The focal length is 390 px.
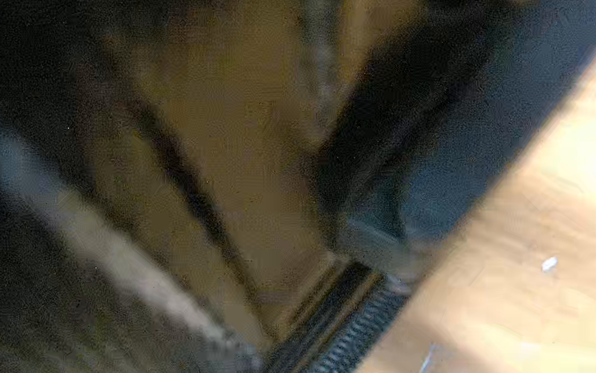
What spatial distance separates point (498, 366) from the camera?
0.584 feet

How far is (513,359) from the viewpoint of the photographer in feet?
0.59

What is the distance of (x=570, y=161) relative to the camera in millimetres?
237

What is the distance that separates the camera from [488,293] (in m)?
0.20

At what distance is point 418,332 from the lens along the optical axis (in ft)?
0.61

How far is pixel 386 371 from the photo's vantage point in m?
0.18

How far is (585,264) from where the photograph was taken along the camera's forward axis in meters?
0.20

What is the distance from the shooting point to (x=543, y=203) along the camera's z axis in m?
0.22

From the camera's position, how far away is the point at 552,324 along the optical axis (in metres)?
0.19
